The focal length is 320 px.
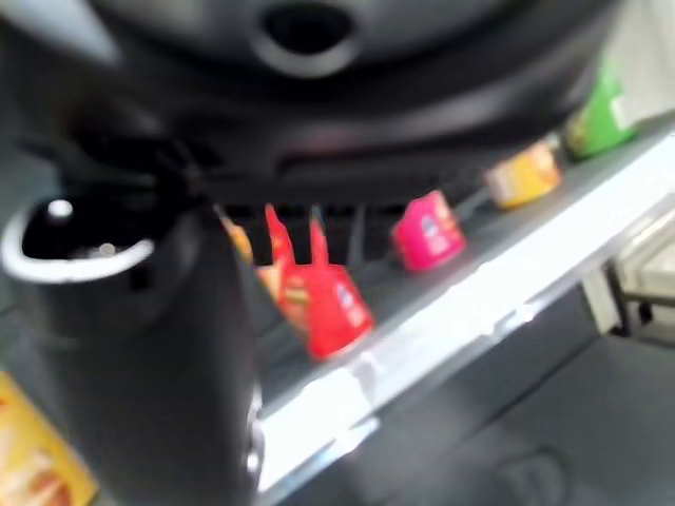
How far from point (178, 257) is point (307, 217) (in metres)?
0.032

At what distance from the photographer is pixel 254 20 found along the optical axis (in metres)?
0.038

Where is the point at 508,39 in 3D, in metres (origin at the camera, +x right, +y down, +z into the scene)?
(0.022, -0.028, 0.040)

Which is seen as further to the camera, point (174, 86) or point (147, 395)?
point (147, 395)

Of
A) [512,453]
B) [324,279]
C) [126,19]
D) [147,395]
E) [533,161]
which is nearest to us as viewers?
[126,19]

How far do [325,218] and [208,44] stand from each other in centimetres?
4.5

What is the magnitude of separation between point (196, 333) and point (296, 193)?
0.037m

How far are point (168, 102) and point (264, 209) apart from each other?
1.39 inches

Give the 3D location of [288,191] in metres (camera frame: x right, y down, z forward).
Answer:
(-0.009, -0.014, 0.062)

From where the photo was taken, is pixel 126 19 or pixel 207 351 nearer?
pixel 126 19

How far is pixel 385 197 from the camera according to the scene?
6.5cm

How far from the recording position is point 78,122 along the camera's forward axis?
0.046 m

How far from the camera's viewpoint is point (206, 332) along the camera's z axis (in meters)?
0.071

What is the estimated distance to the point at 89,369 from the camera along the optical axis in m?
0.063

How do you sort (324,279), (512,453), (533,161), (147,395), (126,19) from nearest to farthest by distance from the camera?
(126,19) → (147,395) → (324,279) → (533,161) → (512,453)

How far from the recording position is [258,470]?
10.7cm

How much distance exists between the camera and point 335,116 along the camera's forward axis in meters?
0.044

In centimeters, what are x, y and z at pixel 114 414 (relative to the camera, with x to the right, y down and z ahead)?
(-4.8, 3.2, 6.8)

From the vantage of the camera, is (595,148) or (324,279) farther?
(595,148)

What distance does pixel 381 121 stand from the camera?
45mm

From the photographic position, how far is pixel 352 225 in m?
0.083

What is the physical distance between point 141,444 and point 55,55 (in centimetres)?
7.7

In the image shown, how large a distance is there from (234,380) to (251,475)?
41mm
